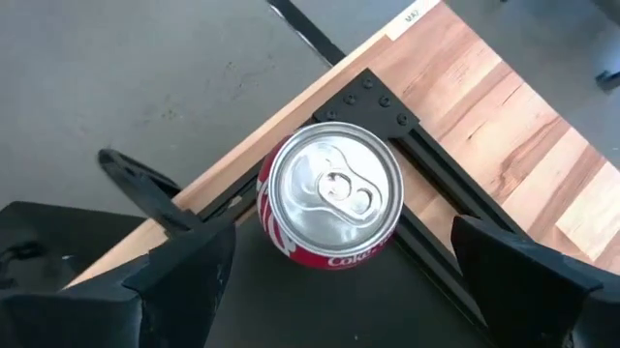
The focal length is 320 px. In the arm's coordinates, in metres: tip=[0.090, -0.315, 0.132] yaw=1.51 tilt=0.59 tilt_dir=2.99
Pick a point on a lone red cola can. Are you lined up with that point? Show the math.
Lone red cola can: at (332, 205)
Where the gripper would land: (338, 231)
Offset right in the picture ≈ -0.003 m
Offset up in the picture ≈ 0.010 m
Picture right, in the arm's axes = (cos(yaw), sin(yaw)) = (cos(1.51), sin(1.51)) = (0.061, 0.998)
Picture up, in the arm's axes = (-sin(yaw), cos(yaw)) = (-0.998, 0.061)
Move = offset right × picture right + offset up × picture up = -0.003 × (0.061, 0.998) + 0.010 × (-0.998, 0.061) = (-0.010, -0.002) m
New position = tip + move = (0.090, -0.315) + (-0.010, -0.002) = (0.080, -0.317) m
Distance to move = √((-0.010)² + (-0.002)²) = 0.010 m
Lined up (within 0.02 m)? 0.010 < 0.02, so yes
